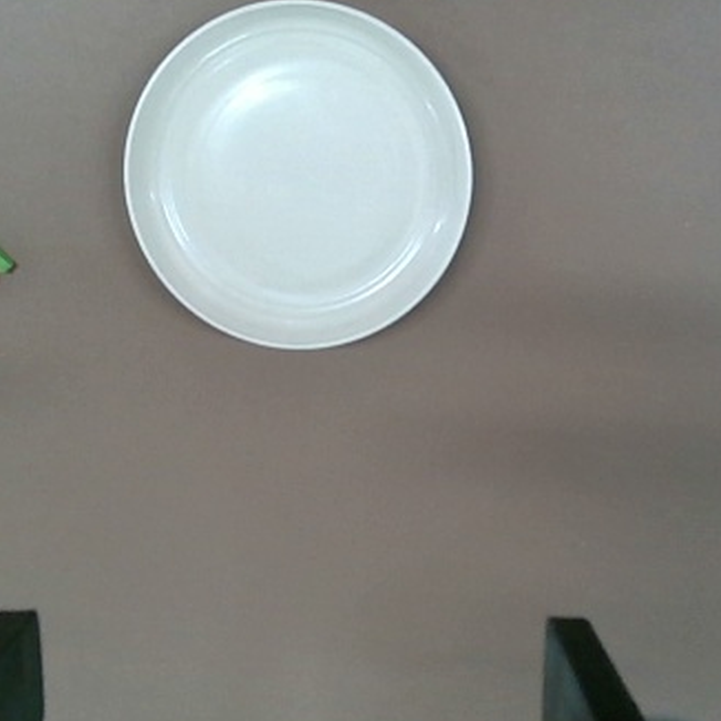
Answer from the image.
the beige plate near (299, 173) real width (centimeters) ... 19.9
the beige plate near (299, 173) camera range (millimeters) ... 508
